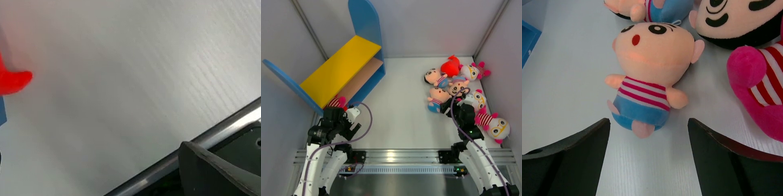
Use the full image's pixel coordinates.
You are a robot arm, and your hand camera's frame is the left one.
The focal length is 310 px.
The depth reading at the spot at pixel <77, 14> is 27 cm.
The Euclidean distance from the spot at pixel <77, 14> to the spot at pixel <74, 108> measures 8 cm.
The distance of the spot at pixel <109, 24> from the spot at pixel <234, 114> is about 13 cm.
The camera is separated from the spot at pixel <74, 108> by 29 cm.
